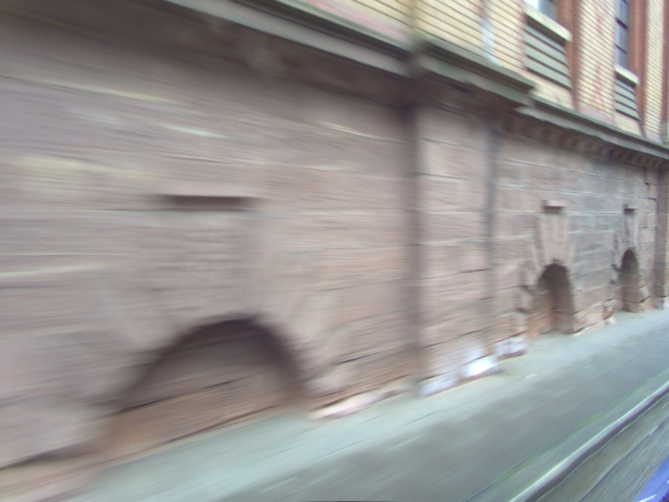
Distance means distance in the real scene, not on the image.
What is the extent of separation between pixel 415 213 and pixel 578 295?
3925 millimetres

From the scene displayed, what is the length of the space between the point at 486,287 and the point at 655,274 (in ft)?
23.2

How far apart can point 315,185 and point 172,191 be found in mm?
1062

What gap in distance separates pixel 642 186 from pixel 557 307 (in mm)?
3660

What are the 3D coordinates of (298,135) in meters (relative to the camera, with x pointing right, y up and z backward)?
(-0.26, 0.80, -3.01)

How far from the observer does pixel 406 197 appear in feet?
12.2

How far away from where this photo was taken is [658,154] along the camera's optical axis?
25.9ft

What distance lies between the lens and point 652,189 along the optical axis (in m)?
8.28

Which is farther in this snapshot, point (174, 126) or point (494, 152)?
point (494, 152)

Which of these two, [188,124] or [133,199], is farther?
[188,124]

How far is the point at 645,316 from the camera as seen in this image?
7.62 m

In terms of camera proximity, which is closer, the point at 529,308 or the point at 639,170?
the point at 529,308

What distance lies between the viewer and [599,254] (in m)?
6.64

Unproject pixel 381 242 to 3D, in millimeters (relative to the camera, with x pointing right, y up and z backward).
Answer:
(402, 74, -3553)

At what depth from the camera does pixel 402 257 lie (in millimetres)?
3692

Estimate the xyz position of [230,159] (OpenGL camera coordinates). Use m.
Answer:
(-0.67, 0.57, -2.70)

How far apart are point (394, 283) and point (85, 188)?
7.91 feet

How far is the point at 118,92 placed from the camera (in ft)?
7.51

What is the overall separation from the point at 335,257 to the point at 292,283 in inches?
17.1

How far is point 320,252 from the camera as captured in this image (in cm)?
315

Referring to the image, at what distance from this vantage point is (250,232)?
2746mm

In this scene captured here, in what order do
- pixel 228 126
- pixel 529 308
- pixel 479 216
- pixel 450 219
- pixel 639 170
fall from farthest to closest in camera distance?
pixel 639 170 > pixel 529 308 > pixel 479 216 > pixel 450 219 > pixel 228 126

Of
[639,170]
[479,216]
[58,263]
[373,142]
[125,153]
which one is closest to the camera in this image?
[58,263]
